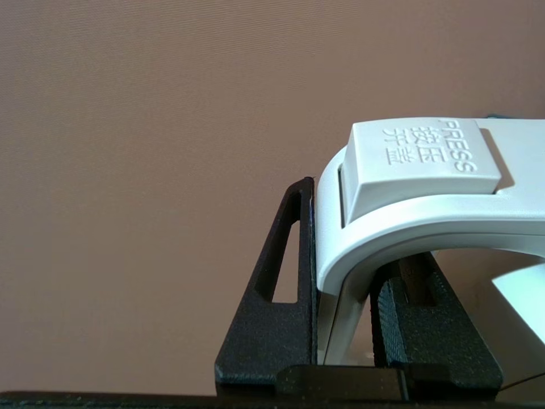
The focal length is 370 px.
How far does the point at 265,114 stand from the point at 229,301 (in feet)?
0.684

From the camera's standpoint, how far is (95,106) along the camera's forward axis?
0.335m

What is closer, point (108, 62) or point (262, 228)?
point (108, 62)

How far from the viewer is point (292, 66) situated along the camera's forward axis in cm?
34.3

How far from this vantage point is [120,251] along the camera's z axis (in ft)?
1.257

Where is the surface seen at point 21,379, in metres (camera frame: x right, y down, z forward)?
(-0.269, 0.189, 0.420)

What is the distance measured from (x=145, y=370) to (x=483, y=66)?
501 millimetres

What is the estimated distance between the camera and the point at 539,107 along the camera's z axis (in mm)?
387

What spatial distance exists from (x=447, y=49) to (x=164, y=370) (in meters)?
0.468

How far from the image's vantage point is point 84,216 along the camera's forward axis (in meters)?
0.367

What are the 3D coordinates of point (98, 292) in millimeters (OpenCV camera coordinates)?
(-178, 90, 395)

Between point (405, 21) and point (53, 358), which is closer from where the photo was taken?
point (405, 21)

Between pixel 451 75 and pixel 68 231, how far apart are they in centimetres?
40.8

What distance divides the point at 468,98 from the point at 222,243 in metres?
0.301

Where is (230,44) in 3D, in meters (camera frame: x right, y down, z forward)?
(-0.036, -0.141, 0.331)

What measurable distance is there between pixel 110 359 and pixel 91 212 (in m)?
0.176

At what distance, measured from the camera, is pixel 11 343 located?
0.403 metres

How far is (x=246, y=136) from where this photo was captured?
36.0 cm

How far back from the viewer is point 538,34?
356 mm

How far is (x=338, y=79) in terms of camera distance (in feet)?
1.156
